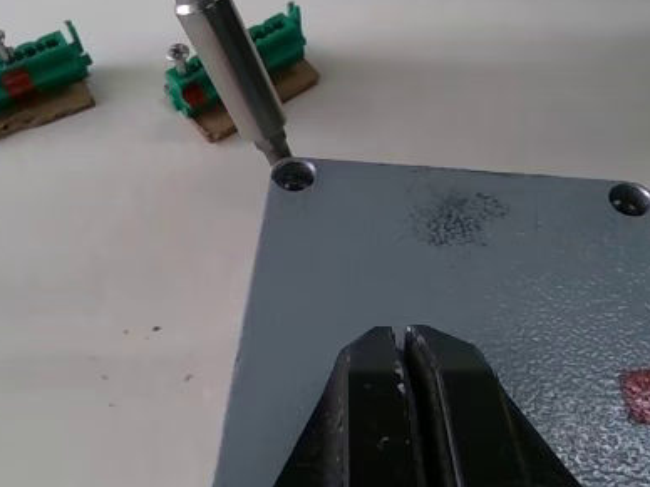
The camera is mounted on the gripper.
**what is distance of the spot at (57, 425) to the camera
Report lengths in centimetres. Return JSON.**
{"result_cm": 15.6}

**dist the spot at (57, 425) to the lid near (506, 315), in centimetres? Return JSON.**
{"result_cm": 11.0}

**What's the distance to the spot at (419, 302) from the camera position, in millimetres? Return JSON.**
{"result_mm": 109}

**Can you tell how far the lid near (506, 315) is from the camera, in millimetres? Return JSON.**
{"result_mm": 108}

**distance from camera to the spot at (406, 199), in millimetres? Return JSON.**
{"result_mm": 122}

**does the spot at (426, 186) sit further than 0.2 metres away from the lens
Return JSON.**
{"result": false}

